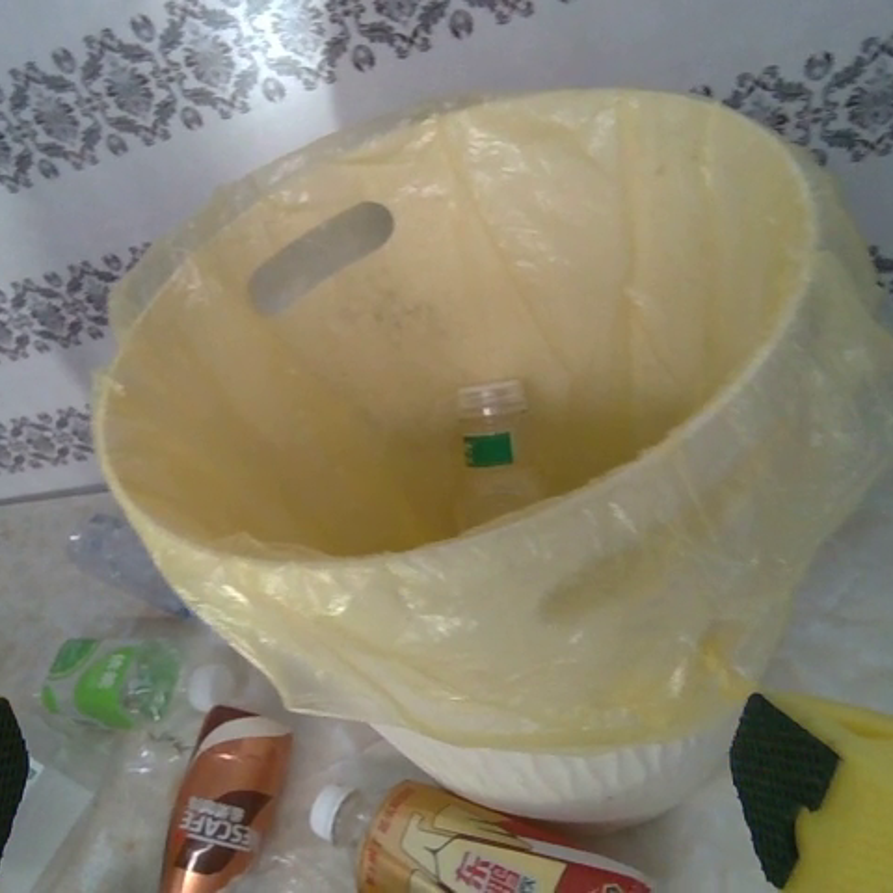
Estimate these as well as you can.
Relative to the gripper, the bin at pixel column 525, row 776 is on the right.
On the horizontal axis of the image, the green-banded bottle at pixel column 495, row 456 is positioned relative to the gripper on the right.
